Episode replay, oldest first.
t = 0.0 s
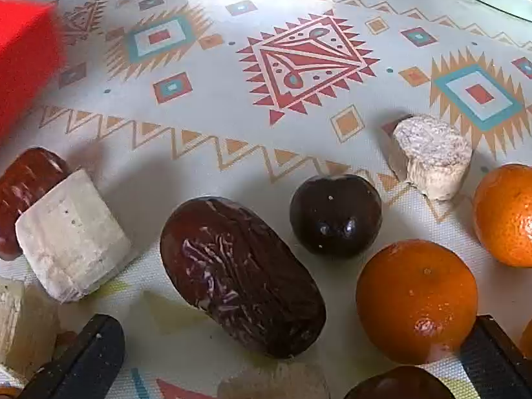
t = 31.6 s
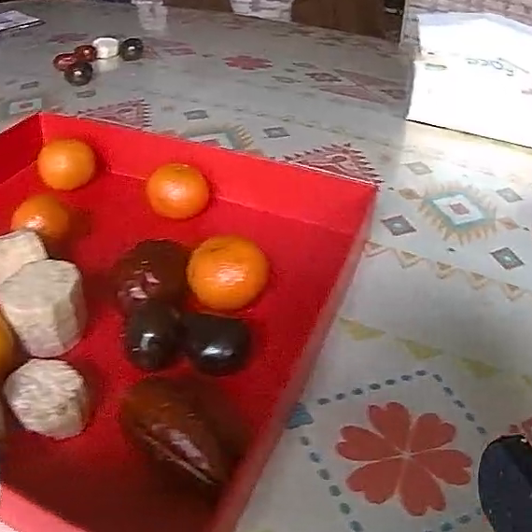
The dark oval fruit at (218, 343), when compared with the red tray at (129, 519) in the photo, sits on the right.
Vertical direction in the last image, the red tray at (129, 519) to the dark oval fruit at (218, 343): up.
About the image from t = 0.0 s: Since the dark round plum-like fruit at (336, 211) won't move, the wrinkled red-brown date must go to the right in the image to meet it.
